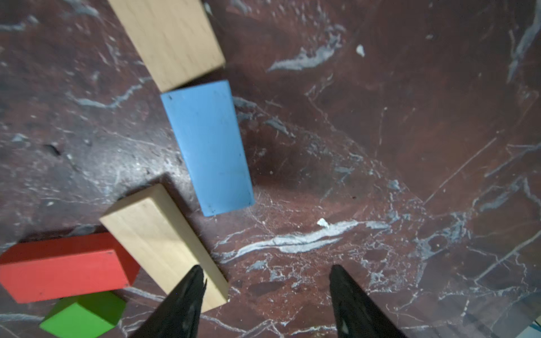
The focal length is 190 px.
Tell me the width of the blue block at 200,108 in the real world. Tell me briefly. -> About 1.1 in.
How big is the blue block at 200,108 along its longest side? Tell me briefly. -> It's 2.3 in long.
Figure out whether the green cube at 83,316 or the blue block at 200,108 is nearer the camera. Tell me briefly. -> The closer one is the blue block.
